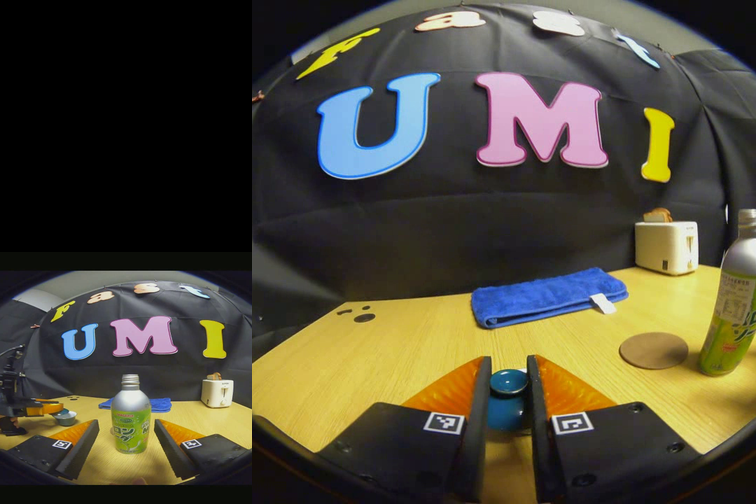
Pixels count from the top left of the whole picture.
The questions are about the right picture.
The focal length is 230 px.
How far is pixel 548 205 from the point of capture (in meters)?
0.511

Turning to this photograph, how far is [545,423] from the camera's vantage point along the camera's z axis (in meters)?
0.062

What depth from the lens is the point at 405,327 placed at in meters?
0.373

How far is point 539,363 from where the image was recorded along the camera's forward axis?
0.128 metres

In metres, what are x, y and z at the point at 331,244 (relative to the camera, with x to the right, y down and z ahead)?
(-0.430, -0.025, 0.434)

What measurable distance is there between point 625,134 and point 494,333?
66.1 centimetres

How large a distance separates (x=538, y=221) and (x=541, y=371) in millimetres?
439

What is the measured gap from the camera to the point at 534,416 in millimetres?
69

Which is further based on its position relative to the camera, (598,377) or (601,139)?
(601,139)

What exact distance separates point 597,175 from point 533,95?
290 millimetres

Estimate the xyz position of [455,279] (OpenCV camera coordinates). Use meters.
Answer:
(-0.118, 0.073, 0.528)

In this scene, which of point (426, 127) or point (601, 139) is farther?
point (601, 139)

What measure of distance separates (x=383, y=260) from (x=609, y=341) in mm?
501

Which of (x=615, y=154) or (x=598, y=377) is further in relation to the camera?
(x=615, y=154)

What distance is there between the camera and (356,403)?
145 millimetres

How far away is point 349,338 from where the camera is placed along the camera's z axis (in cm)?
30.6

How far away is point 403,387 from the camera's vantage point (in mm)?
191
